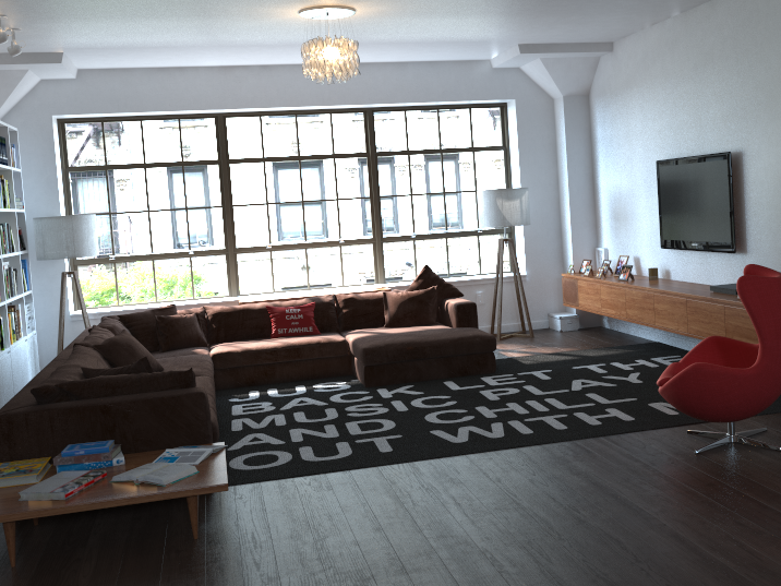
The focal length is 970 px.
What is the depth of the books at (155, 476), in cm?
459.8
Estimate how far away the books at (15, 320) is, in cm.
853.6
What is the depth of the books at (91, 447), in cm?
489.8
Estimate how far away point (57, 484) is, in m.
4.478
